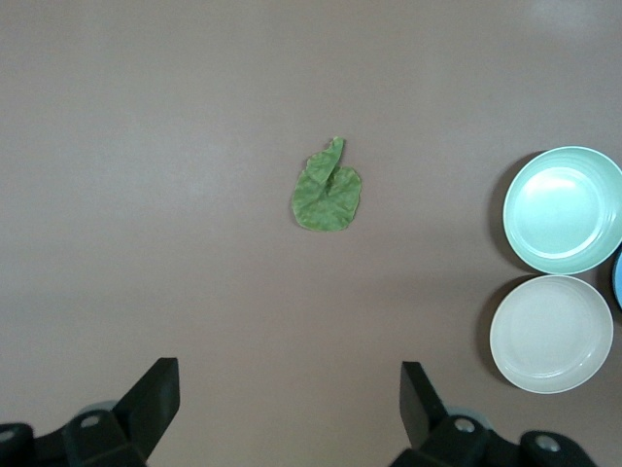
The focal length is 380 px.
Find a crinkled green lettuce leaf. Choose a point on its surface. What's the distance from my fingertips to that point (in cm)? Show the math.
Where the fingertips would meet: at (290, 380), depth ≈ 16.4 cm
Crinkled green lettuce leaf: at (327, 192), depth ≈ 59.2 cm
Ahead = object depth - fingertip depth = 59.2 - 16.4 = 42.8 cm
Right of the fingertips ≈ 3.1 cm
Down from the fingertips ≈ -13.4 cm
Total distance = √(ahead² + right² + down²) = √(42.8² + 3.1² + (-13.4)²) = 45.0 cm
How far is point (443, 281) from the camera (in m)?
0.614
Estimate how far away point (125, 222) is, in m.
0.602
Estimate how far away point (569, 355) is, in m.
0.621
